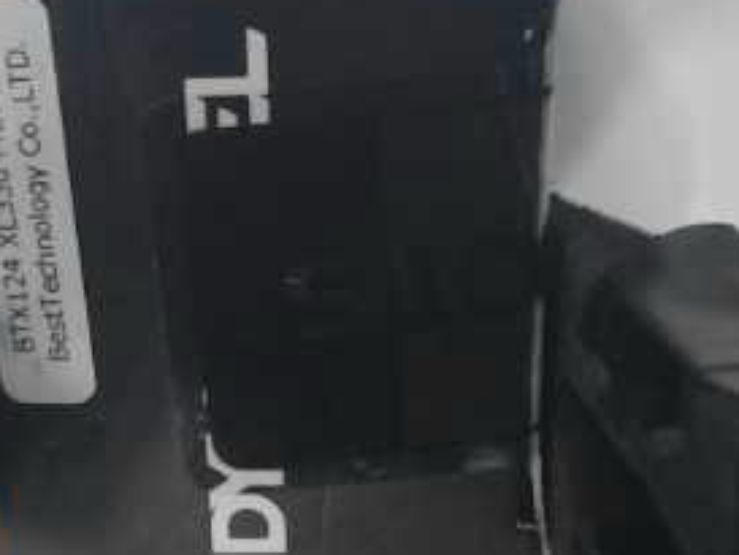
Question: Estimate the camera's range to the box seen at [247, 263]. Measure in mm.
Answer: 132 millimetres.

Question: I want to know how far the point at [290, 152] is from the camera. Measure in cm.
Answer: 12.7 centimetres.

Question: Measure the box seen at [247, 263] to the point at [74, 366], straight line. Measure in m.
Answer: 0.017 metres.

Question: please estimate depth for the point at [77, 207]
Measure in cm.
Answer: 13.0 centimetres.

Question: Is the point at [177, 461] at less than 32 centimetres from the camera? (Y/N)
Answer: Y.

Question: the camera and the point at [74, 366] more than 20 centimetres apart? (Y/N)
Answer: N.

